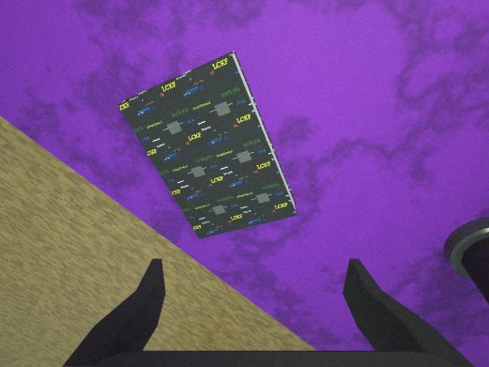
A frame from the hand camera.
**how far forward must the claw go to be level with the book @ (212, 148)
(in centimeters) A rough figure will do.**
Estimated 22 centimeters.

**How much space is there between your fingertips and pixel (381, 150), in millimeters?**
My estimate: 265 millimeters.

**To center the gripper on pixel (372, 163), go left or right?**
Going by the photo, right.

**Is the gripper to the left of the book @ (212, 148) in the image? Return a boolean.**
False

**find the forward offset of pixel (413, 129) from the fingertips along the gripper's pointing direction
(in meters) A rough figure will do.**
Close to 0.21 meters.

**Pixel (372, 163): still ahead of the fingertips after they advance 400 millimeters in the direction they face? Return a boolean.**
False

